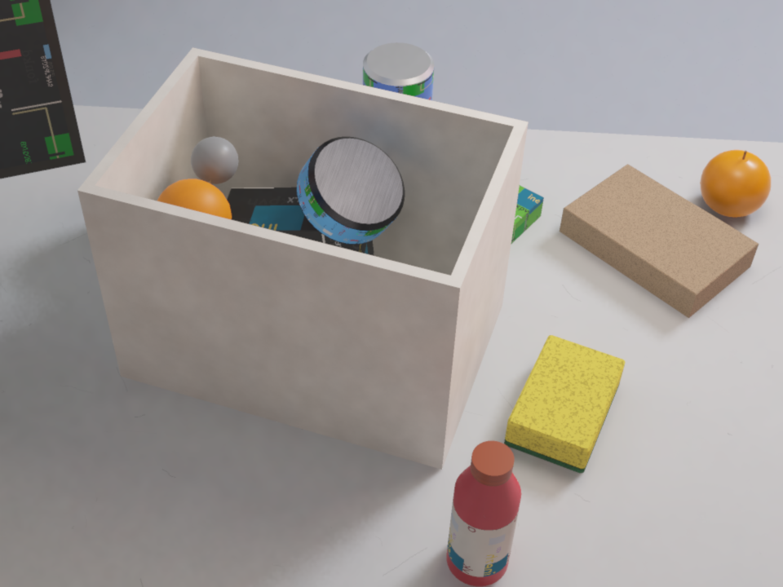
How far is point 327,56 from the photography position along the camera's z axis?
101.38 inches

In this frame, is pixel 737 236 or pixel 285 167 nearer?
pixel 285 167

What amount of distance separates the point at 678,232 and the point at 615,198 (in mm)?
74

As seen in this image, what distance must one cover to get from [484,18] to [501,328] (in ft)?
5.862

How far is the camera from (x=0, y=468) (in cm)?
93.6

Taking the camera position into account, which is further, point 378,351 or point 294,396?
point 294,396

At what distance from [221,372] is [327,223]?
0.163 meters

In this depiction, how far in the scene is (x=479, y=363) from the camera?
1013mm

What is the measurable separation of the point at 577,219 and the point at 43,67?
522 millimetres

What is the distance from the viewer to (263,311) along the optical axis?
2.876 ft

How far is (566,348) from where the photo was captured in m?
0.999

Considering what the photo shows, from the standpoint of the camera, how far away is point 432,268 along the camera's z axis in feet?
3.479

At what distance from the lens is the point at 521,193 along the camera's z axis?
3.773 feet

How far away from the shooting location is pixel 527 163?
4.024 ft

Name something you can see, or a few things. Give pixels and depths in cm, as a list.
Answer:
- ball [214, 160]: 93.2 cm
- sponge [564, 403]: 95.6 cm

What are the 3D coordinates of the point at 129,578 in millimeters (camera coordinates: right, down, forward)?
(-202, 220, 870)

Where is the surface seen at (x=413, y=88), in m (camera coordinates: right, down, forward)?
(0.023, -0.209, 1.148)

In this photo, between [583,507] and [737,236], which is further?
[737,236]
